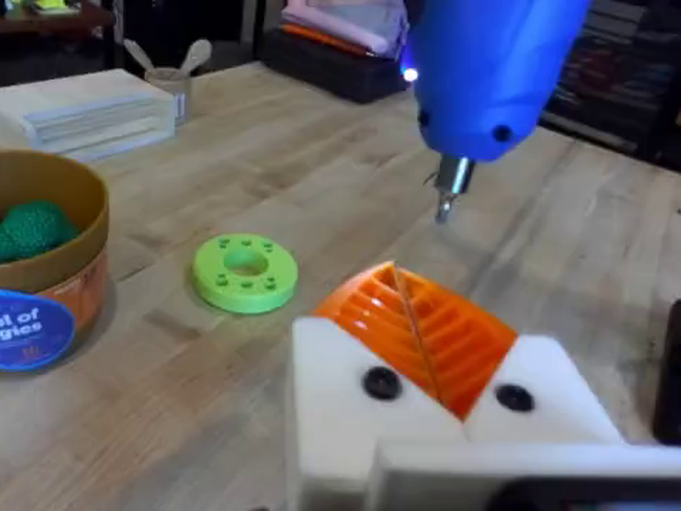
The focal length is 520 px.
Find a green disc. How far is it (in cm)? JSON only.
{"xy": [246, 268], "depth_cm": 44.7}
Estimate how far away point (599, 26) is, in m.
1.509
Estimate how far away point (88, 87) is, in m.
0.618
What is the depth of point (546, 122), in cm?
171.0
